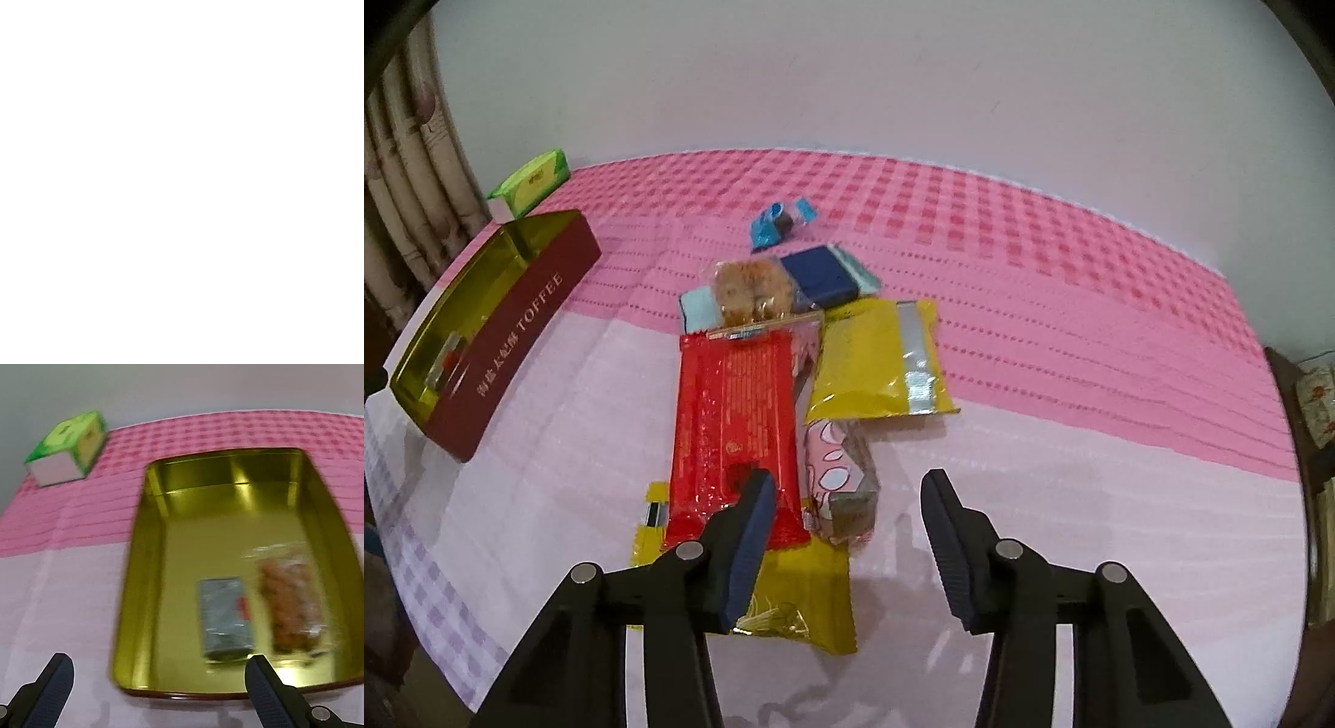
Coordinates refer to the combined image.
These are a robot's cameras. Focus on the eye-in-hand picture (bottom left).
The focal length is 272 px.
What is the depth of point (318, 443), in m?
0.307
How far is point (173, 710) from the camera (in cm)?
18.5
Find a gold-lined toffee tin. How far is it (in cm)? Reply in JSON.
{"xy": [152, 568], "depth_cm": 25.1}
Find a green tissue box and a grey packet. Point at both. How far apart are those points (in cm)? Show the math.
Green tissue box: pixel (68, 449), depth ≈ 34.4 cm
Grey packet: pixel (223, 616), depth ≈ 18.7 cm
Offset across the image ≈ 28.0 cm
Depth offset = 34.4 - 18.7 = 15.7 cm
Straight-line distance = √(offset across the image² + depth offset²) = √(28.0² + 15.7²) = 32.1 cm
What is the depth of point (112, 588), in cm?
26.2
